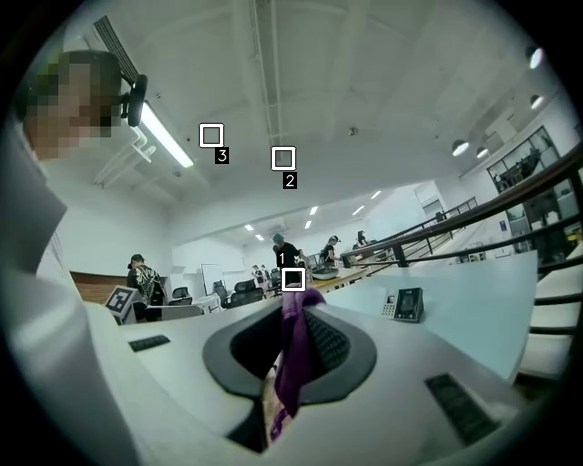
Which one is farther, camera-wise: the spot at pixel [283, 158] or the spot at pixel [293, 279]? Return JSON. {"estimate": "spot at pixel [283, 158]"}
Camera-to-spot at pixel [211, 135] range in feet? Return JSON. {"estimate_ft": 6.3}
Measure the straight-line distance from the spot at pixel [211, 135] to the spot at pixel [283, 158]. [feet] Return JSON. {"estimate_ft": 5.3}
